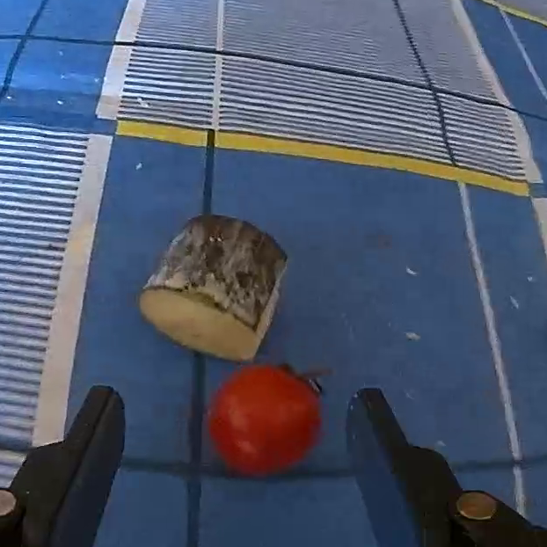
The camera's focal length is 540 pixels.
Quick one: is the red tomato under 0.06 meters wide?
yes
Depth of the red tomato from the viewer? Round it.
0.12 meters
